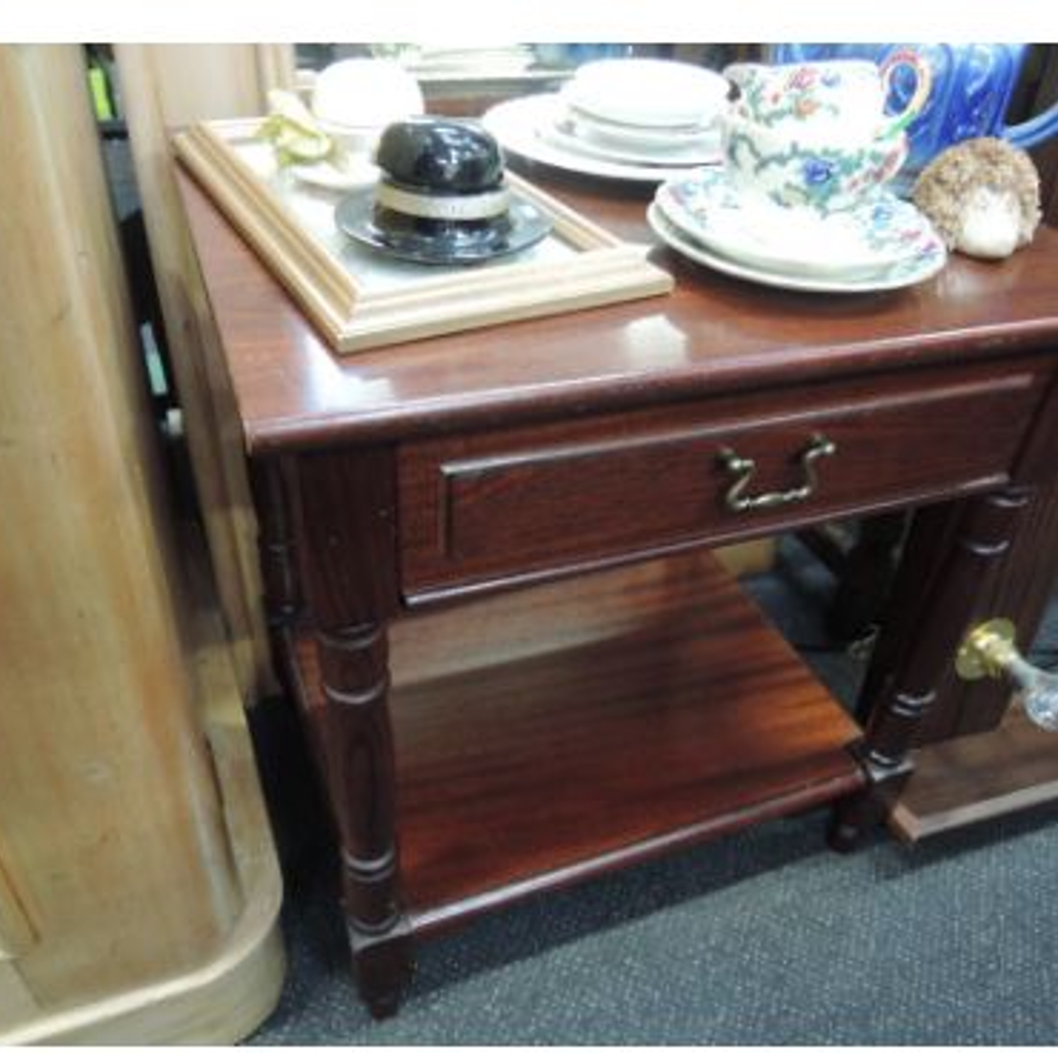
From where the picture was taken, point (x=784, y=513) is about 74.0 cm away.
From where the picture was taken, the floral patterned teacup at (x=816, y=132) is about 69.6 cm away.
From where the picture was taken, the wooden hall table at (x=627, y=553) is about 71.1 cm away.
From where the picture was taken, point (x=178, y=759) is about 76.5 cm away.
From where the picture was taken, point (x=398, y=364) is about 62.5 cm away.
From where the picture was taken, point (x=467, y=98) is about 99.8 cm away.
